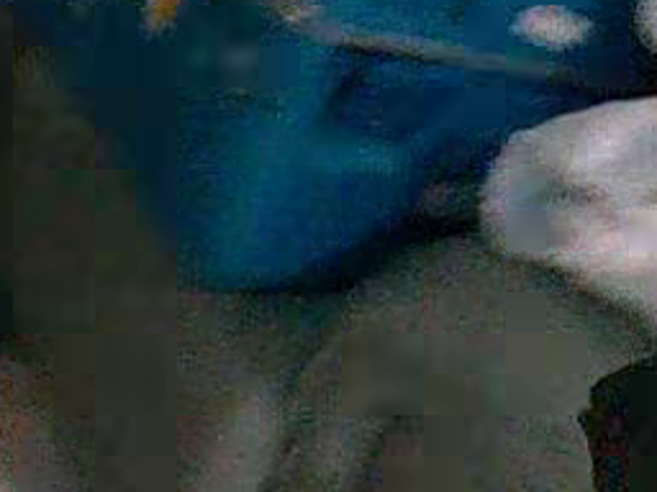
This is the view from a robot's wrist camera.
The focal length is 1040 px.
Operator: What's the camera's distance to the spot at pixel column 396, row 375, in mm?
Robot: 595 mm
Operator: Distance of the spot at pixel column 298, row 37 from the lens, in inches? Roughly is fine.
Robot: 23 in
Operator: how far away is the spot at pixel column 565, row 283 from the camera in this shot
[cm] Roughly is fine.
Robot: 58 cm
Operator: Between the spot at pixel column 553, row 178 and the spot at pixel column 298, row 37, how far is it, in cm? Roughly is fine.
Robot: 16 cm
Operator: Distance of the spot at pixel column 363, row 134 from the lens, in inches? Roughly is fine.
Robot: 23 in
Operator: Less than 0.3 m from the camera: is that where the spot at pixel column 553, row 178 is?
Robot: nope
